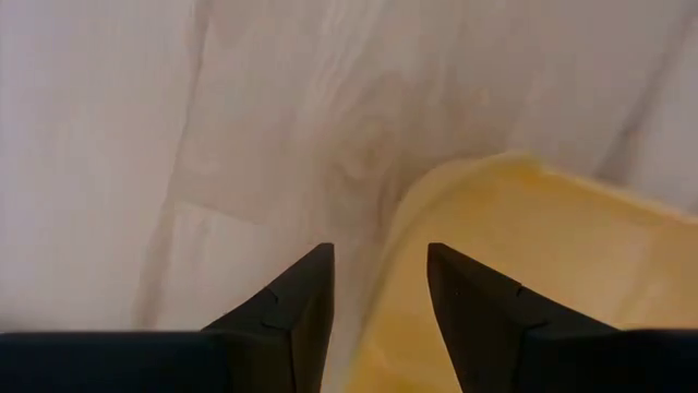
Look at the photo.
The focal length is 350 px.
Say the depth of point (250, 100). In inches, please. 6
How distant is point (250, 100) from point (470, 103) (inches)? 4
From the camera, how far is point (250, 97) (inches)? 6
